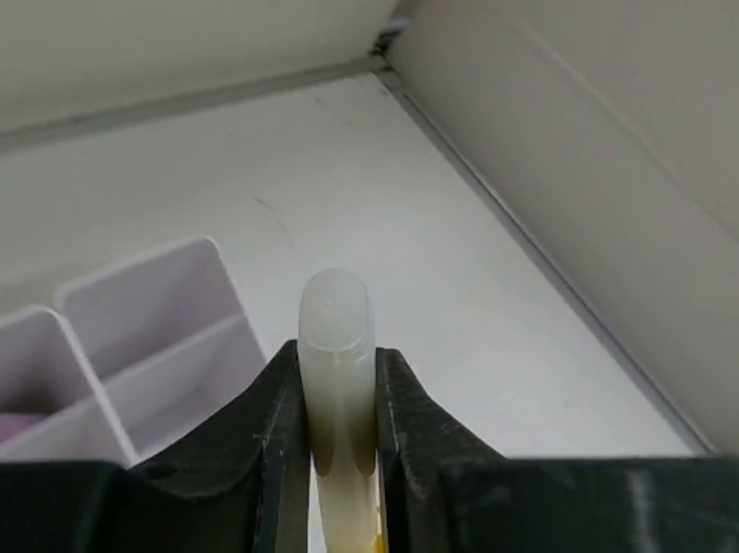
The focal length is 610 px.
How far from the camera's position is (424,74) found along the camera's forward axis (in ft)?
2.688

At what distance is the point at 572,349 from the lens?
657 mm

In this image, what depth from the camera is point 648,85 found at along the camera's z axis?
641 mm

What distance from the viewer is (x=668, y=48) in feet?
2.018

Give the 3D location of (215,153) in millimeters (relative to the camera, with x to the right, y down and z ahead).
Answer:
(-145, -116, 575)

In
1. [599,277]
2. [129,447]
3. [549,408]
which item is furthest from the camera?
[599,277]

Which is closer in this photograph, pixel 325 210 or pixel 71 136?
pixel 71 136

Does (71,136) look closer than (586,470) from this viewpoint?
No

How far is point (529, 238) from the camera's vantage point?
2.504 ft

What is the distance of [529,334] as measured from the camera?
640 mm

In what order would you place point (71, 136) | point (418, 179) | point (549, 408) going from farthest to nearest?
point (418, 179)
point (549, 408)
point (71, 136)

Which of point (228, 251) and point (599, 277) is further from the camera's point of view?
point (599, 277)

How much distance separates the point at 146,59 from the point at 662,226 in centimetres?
56.3

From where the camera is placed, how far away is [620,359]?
70.2 cm

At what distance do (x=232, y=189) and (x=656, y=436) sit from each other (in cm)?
51.1

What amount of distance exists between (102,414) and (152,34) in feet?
1.170

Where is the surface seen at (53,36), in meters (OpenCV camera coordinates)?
(-0.238, -0.181, 0.457)

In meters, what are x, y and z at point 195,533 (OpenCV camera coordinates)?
(-0.013, 0.020, 0.046)

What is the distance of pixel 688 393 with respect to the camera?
2.349 ft

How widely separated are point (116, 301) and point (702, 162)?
23.07 inches

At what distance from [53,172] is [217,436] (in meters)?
0.475

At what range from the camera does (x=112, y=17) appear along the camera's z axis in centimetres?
47.9

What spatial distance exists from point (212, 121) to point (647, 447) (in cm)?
55.7
